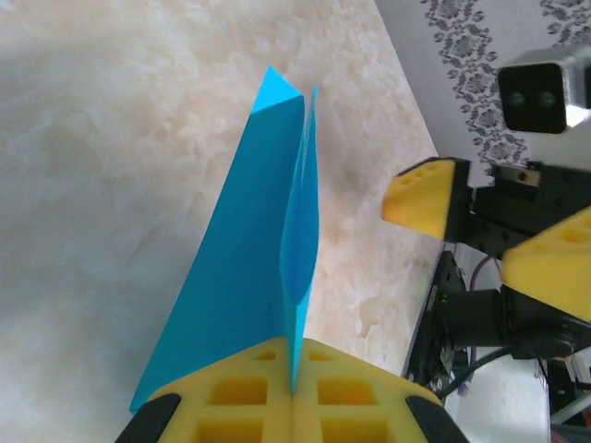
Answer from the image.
the point at x=105, y=428 range from camera: 5.8 inches.
the point at x=328, y=159 depth estimate: 12.6 inches.
point-to-point distance the point at x=93, y=297–the point at x=467, y=156: 24.7 inches.
